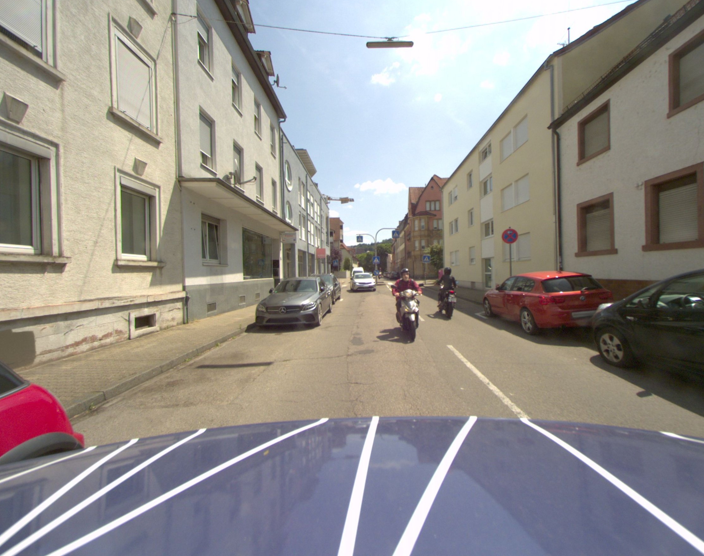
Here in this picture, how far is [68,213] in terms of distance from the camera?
5.66m

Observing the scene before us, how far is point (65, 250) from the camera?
5.61m

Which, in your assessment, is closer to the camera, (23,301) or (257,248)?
(23,301)

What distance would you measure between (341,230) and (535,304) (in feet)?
240

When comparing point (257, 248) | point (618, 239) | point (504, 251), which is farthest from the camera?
point (257, 248)

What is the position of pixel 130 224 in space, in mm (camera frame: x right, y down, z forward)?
(-5524, -1359, 7801)

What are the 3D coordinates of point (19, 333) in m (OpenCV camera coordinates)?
(-5.04, 0.84, 4.91)

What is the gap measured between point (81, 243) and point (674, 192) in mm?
12883

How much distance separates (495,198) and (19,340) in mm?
18360

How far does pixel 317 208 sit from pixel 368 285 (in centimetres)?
1432

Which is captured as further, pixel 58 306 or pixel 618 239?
pixel 618 239

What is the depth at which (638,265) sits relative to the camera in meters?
7.07

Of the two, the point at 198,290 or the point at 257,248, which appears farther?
the point at 257,248

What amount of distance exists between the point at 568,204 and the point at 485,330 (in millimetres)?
6203

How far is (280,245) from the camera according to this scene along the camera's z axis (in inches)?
702

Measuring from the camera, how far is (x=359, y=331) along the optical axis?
8125mm

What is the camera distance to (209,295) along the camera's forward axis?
10.1 meters

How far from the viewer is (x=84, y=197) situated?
19.5 ft

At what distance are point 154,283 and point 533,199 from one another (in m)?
14.3

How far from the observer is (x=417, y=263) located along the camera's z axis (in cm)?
4920

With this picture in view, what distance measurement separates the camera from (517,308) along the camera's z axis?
6901 mm

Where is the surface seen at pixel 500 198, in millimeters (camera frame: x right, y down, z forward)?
(8415, -4468, 15444)

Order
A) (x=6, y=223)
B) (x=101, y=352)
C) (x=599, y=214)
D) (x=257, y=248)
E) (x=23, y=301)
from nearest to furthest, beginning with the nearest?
(x=23, y=301) → (x=6, y=223) → (x=101, y=352) → (x=599, y=214) → (x=257, y=248)
